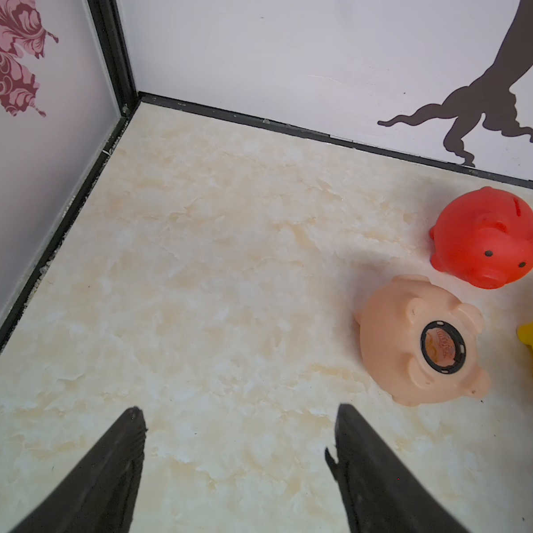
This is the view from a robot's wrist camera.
Does the distance from the fingertips to the red piggy bank at <489, 239>, in a straight line, come to more than 30 cm?
(a) Yes
(b) No

a

The peach-pink piggy bank at <421, 330> remains still. In the picture, must the red piggy bank at <489, 239> travel down or up to get to it?
(a) up
(b) down

b

State which way the peach-pink piggy bank at <421, 330> must move sideways for it to be horizontally centred in the photo.
(a) left
(b) right

a

